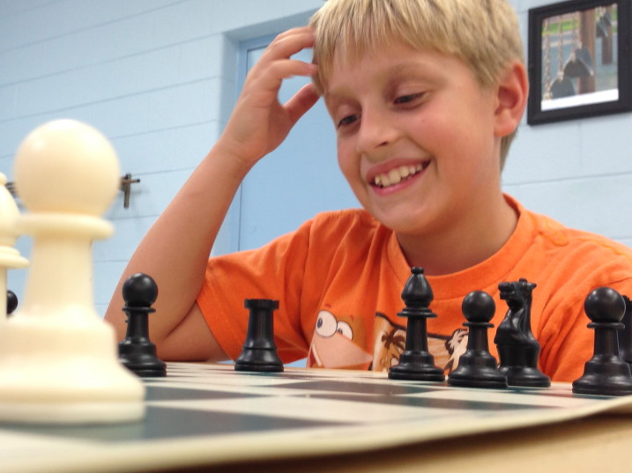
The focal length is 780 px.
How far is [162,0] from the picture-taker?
138 inches

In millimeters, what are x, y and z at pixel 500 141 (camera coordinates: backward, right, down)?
(-1412, 330, -171)

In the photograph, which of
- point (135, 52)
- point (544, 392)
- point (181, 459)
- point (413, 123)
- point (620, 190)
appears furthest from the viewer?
point (135, 52)

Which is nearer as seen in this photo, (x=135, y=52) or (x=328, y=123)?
(x=328, y=123)

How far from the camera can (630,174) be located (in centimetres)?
229

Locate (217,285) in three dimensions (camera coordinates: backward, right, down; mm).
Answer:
(-1359, -174, 87)

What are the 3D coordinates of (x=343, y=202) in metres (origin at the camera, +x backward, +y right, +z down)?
(-2.90, 0.10, -0.13)

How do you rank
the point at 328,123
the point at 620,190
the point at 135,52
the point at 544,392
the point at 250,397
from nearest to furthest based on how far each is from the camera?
the point at 250,397 < the point at 544,392 < the point at 620,190 < the point at 328,123 < the point at 135,52

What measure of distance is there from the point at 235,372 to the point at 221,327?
496mm

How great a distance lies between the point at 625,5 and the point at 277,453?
2411 millimetres

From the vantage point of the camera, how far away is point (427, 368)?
0.75m

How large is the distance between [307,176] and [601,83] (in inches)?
44.6

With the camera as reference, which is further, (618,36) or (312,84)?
(618,36)

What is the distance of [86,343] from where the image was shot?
1.10 feet

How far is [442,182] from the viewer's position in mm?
1219

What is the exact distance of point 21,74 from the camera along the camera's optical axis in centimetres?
397

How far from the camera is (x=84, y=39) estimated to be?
3.74 metres

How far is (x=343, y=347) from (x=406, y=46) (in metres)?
0.47

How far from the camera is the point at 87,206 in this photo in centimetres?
36

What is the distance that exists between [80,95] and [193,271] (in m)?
2.68

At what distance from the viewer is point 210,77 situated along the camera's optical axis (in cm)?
329

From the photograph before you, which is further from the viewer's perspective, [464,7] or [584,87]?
[584,87]

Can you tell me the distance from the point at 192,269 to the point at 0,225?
749 millimetres
